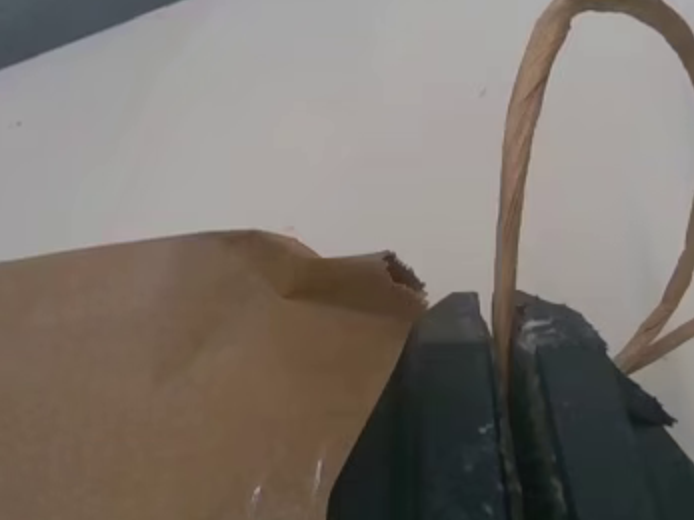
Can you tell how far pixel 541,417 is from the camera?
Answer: Around 68 millimeters.
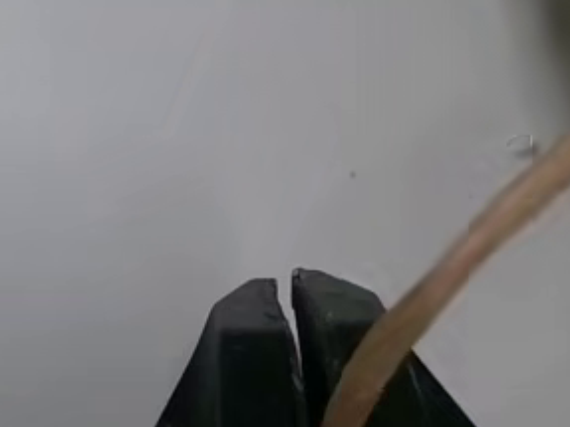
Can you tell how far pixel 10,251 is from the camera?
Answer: Around 111 millimeters.
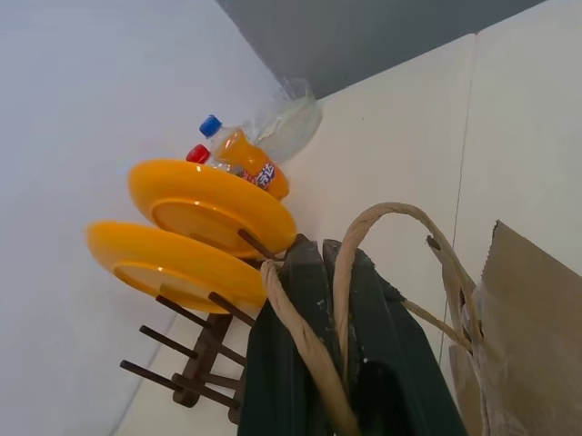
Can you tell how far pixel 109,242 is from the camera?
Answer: Around 284 millimeters.
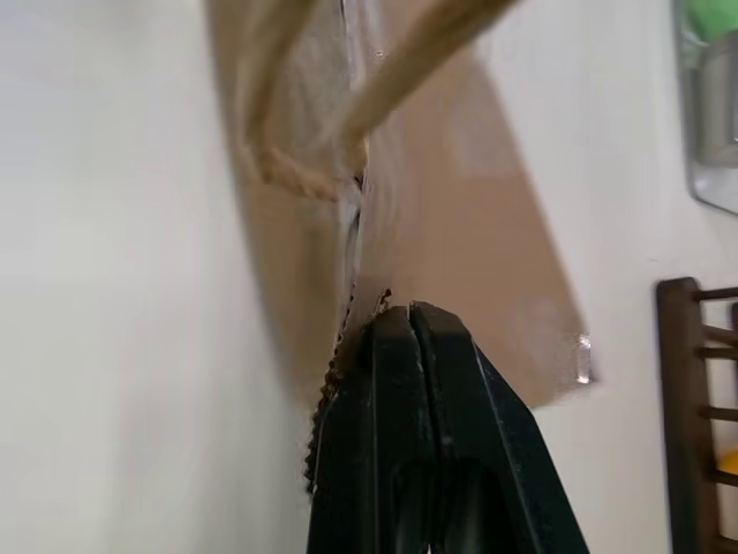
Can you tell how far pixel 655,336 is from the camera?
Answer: Around 307 millimeters.
